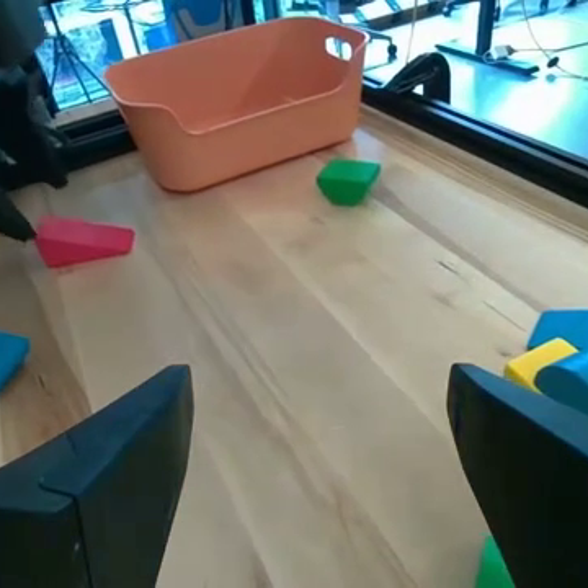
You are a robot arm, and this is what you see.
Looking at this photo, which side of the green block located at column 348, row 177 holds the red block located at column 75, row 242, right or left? left
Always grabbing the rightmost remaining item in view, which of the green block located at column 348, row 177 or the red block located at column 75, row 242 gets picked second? the red block
